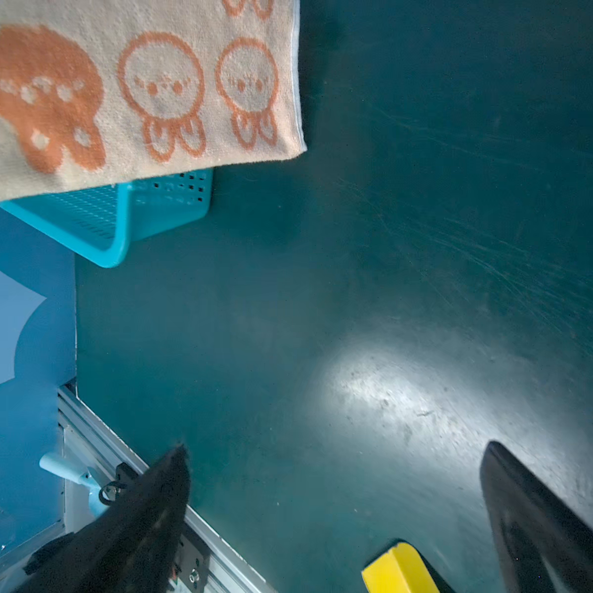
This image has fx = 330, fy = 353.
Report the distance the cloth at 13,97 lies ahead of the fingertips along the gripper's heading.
Approx. 4.3 in.
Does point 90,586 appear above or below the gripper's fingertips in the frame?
In the frame, point 90,586 is below the gripper's fingertips.
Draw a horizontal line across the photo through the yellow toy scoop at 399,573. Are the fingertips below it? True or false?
False.
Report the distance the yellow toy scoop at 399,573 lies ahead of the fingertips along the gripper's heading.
Approx. 2.8 in.
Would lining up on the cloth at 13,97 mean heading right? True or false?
false
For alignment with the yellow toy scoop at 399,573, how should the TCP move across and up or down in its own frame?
Aligning the claw with the yellow toy scoop at 399,573 in the end effector's frame takes 2.3 in to the right and 8.6 in down.
